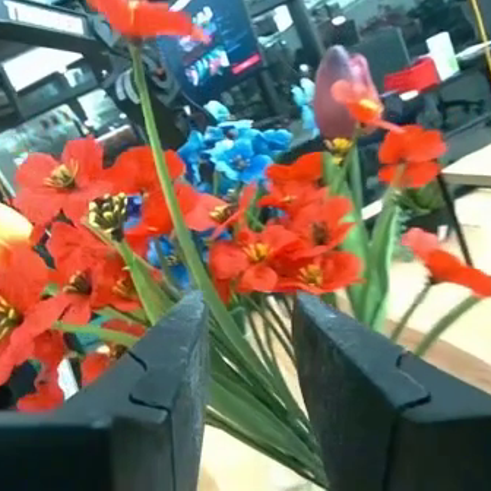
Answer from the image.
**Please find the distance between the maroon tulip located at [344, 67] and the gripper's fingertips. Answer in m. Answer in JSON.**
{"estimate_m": 0.177}

